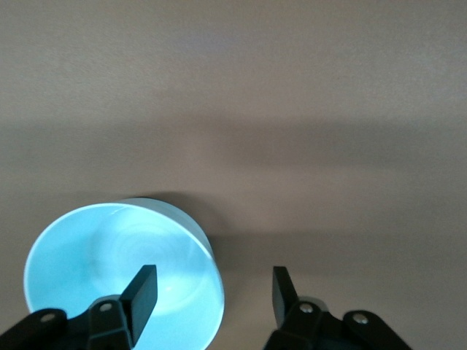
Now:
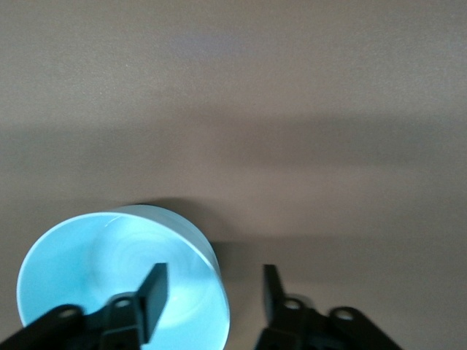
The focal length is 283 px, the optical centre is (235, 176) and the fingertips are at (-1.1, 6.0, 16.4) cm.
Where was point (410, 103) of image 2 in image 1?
[390, 109]
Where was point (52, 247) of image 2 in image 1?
[56, 237]
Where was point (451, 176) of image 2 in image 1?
[426, 176]
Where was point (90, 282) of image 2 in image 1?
[90, 272]
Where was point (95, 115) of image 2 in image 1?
[100, 113]
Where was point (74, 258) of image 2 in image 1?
[76, 248]
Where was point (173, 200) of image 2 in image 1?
[172, 194]
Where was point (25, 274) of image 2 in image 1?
[32, 264]
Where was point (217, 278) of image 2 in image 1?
[213, 269]
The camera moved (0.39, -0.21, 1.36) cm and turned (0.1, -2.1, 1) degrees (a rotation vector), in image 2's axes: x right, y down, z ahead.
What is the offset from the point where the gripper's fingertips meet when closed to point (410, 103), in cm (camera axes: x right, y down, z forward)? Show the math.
Match in image 1: (390, 109)
Lens distortion: small
Corrected for the turn = (390, 109) rotated by (-0.1, 2.1, -1) degrees = (402, 105)
Parallax in x = 402 - 410 = -8 px, too small to triangulate
Estimated depth ≈ 16.4 cm
Right of the camera ≈ 10.3 cm
Down from the camera ≈ -4.3 cm
From the fingertips = (right, down, depth) - fingertips = (10.3, -4.3, 16.4) - (-1.1, 6.0, 16.4) = (11.4, -10.3, 0.0) cm
Between the fingers? no
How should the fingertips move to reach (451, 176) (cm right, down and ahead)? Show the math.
Match in image 1: (426, 176)
Lens distortion: small
Corrected for the turn = (426, 176) rotated by (-0.1, 2.1, -1) degrees = (441, 173)
Parallax in x = 441 - 451 = -10 px
Pixels from centre = 441 - 235 = 206 px
Depth = (focal length * move right - pixels from centre * move ahead) / parallax = (283 * 0.39 - 206 * 1.36) / (-10) = (110.37 - 280.16) / (-10) = -169.79 / (-10) = 17.0 cm
Right of the camera = (x - centre x) * depth / focal length = (451 - 235) * 17.0 / 283 = 13.0 cm
Down from the camera = (y - centre y) * depth / focal length = (176 - 176) * 17.0 / 283 = 0.0 cm
From the fingertips = (right, down, depth) - fingertips = (13.0, 0.0, 17.0) - (-1.1, 6.0, 16.4) = (14.1, -6.0, 0.6) cm
Between the fingers? no
